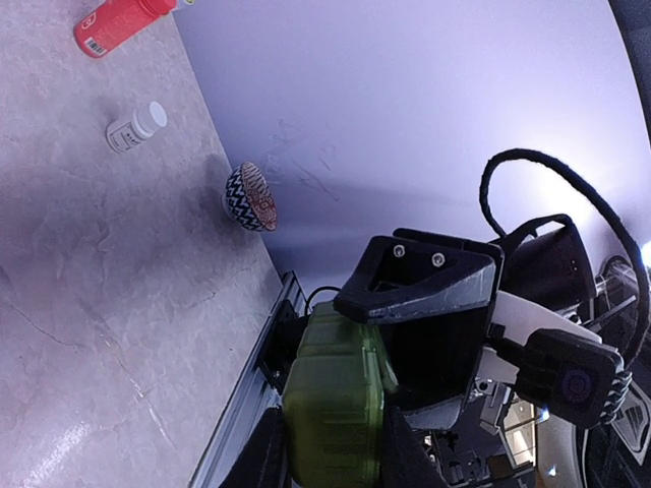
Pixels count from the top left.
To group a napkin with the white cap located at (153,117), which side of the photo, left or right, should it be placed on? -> left
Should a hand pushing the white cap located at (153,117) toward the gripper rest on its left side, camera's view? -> yes
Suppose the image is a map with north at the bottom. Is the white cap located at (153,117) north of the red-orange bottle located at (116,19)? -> yes
